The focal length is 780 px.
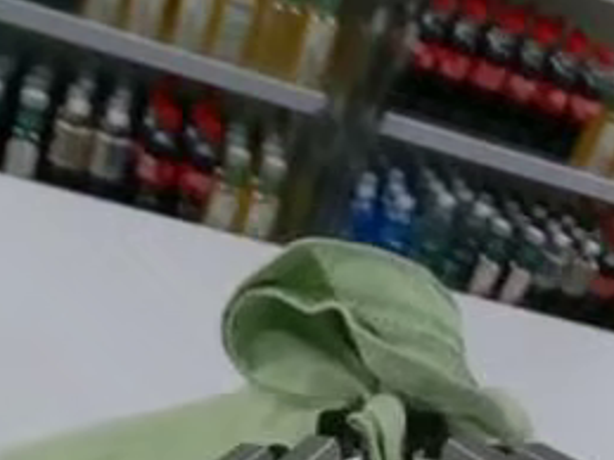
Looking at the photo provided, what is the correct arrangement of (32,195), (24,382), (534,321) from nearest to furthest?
(24,382) < (32,195) < (534,321)

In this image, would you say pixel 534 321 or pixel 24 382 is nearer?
pixel 24 382

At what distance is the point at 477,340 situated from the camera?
0.583m

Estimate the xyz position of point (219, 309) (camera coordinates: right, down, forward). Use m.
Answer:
(-0.055, 0.051, 0.504)

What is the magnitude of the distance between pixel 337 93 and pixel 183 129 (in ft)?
0.997

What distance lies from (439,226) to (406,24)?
43.5 centimetres

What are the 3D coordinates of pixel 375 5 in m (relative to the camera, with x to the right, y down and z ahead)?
(0.113, -0.360, 1.259)

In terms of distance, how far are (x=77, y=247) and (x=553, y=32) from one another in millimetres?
1171

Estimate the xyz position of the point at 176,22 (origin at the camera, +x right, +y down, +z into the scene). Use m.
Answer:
(-0.216, -0.347, 1.319)

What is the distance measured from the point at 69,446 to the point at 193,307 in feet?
0.522

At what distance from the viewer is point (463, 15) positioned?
55.24 inches

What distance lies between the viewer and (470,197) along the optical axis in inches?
62.08

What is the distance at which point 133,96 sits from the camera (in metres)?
1.486

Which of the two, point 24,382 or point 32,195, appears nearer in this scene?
point 24,382

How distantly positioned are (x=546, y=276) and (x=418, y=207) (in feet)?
1.011

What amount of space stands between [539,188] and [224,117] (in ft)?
2.434

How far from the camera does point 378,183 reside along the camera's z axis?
1.589 m

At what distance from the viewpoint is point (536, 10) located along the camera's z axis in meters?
1.668

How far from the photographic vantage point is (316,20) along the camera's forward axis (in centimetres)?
134.7

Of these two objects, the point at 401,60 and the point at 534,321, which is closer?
the point at 534,321

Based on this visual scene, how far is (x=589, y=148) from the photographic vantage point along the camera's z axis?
1.527 m

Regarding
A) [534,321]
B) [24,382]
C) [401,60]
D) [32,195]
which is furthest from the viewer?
[401,60]

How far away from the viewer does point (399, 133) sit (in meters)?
1.427
